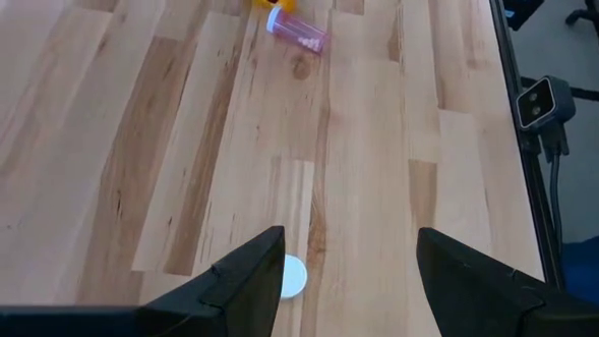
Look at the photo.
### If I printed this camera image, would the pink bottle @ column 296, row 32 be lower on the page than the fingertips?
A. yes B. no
B

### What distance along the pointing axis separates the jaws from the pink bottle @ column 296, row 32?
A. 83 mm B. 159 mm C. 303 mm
C

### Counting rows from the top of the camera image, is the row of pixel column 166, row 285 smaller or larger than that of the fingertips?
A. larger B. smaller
A

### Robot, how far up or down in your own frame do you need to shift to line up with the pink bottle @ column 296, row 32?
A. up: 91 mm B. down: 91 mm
A

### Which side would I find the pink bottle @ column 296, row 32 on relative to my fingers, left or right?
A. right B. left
B

